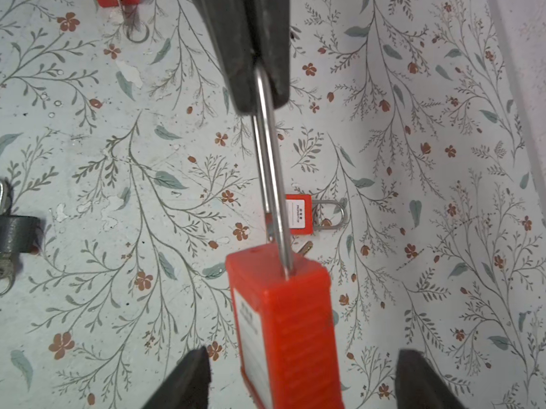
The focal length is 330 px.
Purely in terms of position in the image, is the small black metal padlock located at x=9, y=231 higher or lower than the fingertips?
Higher.
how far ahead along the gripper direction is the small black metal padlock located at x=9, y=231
About 15.8 cm.
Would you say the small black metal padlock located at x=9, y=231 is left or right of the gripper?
Left.
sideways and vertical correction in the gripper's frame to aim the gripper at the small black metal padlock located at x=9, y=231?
Left: 23.5 cm; down: 6.3 cm.
